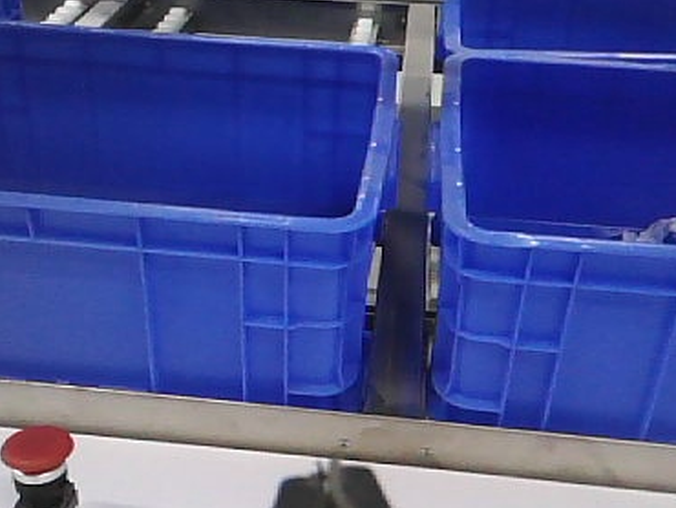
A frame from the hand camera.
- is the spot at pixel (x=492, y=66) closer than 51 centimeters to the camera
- no
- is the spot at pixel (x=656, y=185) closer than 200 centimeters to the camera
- yes
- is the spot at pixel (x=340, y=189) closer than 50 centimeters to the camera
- no
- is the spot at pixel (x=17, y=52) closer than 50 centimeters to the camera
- no
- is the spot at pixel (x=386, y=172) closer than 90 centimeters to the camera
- yes
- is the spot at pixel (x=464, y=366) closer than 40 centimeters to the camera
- no
